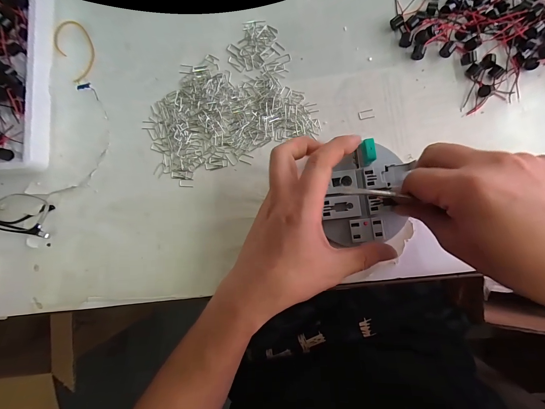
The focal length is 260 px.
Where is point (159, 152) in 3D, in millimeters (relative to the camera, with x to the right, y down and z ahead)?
(-123, -56, 284)

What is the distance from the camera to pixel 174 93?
28.8 cm

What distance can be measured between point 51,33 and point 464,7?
445 mm

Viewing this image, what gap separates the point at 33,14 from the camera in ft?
0.919

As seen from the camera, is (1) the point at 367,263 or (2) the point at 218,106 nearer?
(1) the point at 367,263

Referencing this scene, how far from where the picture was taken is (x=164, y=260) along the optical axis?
0.276 m

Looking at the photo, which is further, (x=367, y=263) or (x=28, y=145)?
(x=28, y=145)

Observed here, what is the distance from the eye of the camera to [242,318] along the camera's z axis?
20.3cm

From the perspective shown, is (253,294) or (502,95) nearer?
(253,294)

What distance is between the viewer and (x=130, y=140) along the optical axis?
0.947ft

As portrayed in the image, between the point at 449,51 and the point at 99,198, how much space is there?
0.392 m

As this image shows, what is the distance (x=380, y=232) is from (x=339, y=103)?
0.462ft

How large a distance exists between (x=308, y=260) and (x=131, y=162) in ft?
0.714

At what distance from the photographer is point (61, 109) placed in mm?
295

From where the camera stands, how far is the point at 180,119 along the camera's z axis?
0.930 feet

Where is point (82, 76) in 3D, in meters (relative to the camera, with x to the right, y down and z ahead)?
(-0.216, -0.146, 0.298)

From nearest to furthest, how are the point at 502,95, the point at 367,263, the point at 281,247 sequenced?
the point at 281,247
the point at 367,263
the point at 502,95

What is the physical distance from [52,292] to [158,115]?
0.219m

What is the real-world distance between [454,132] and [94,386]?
46.19 inches

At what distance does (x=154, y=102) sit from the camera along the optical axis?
29.1 cm

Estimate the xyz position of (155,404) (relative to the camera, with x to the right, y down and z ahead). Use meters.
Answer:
(-0.107, 0.184, 0.241)

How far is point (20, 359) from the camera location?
818 millimetres

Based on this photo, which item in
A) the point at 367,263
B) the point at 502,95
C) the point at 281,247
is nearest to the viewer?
the point at 281,247
